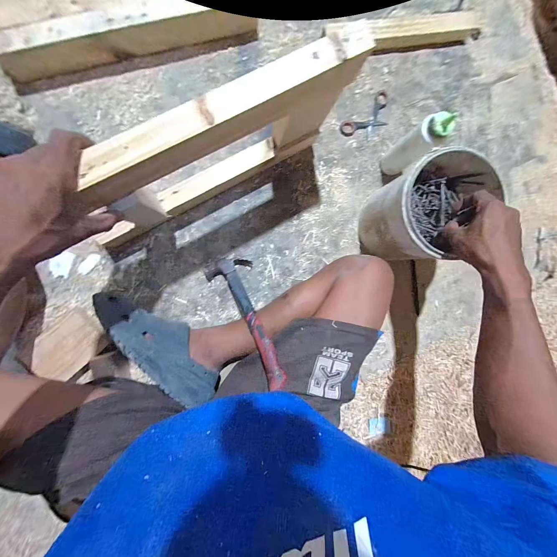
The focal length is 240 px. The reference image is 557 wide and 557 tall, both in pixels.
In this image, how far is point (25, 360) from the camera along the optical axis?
0.48 meters

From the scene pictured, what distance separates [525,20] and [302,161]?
663 millimetres

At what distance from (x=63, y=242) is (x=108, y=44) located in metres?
0.46

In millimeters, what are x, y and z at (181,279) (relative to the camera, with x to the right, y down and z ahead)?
(-210, 3, 523)

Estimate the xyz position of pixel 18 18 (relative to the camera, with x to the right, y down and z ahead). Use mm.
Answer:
(-435, -434, 402)

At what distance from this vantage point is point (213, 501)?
23.7cm

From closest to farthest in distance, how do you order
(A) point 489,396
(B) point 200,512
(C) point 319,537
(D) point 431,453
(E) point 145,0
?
(C) point 319,537, (B) point 200,512, (A) point 489,396, (E) point 145,0, (D) point 431,453

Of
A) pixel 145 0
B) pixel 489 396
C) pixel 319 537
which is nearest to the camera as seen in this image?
pixel 319 537

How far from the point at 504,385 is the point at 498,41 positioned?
0.78 m

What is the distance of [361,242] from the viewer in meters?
0.57

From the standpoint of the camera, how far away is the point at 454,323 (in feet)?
2.00

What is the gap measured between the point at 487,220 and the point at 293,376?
15.02 inches

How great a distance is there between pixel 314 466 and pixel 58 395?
15.95 inches

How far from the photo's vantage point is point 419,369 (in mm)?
612

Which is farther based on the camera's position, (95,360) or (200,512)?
(95,360)

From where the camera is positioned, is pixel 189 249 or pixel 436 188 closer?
pixel 436 188

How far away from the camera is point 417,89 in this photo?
571 millimetres

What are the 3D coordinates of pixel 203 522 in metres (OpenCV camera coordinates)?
(-0.068, 0.221, 0.218)

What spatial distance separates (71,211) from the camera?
9.80 inches

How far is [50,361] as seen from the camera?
47.6 centimetres

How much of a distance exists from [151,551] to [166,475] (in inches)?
2.83

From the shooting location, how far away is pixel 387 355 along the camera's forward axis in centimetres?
59.2

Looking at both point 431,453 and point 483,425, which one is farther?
point 431,453
